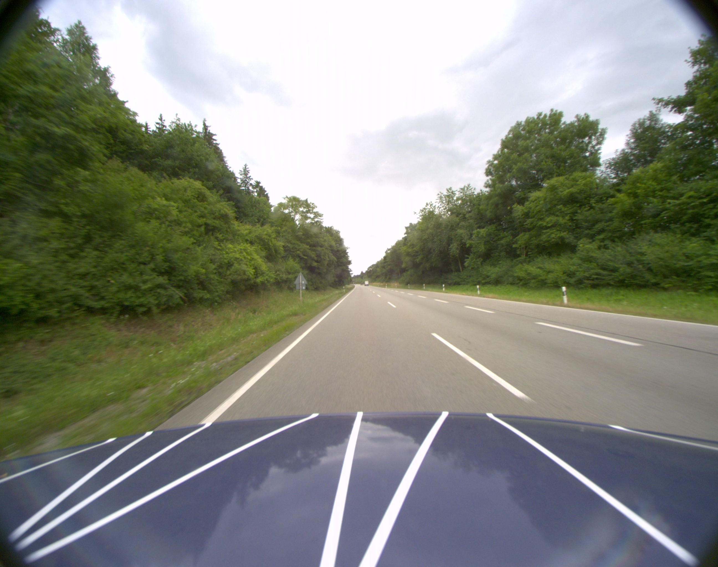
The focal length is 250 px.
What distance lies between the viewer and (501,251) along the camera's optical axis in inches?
1298

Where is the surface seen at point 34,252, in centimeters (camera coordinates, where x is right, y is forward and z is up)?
(-745, 577, 77)

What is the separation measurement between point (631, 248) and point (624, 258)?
167cm

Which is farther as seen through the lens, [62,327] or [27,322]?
[62,327]

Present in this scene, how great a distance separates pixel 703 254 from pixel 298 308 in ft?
67.9

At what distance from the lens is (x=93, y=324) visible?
6.33 meters

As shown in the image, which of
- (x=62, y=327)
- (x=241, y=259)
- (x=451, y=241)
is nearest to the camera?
(x=62, y=327)

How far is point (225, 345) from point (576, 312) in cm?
1434

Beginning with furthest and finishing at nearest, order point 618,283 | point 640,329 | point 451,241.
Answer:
point 451,241 > point 618,283 > point 640,329

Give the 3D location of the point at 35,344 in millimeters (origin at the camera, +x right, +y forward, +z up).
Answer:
(-6610, 5127, -1178)

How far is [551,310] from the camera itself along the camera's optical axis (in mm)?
12834

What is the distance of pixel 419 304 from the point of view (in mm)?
18214

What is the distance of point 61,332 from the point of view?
577 cm

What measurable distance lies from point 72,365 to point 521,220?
118 feet

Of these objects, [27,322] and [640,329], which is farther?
[640,329]

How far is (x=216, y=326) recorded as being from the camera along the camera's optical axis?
987cm

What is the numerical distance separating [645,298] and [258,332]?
19.0 m

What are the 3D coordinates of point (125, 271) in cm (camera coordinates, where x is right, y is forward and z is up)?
(-678, 727, 44)

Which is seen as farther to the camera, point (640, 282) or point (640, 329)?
point (640, 282)

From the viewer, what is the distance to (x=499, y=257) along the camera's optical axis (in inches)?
1267

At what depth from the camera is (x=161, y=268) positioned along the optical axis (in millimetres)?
8204

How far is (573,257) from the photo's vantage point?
66.8 ft

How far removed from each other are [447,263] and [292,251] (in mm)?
36725
